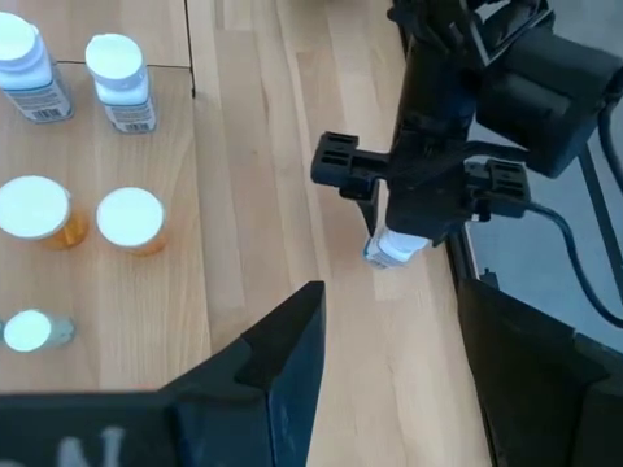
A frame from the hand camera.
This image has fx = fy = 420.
### Is nudging the white cap @ (30, 203) to the left in the camera frame the way to close the gap between it and the gripper?
no

### Is the white bottle @ (7, 40) in the direction the gripper goes when it moves left in the camera image?
yes

### Would a person facing the camera need to reach to their left to get the white bottle @ (7, 40)?
no

### A graduated filter darkens the photo progressively toward its top edge. Which of the white cap @ (30, 203) or the white bottle @ (7, 40) gets darkened more?
the white bottle

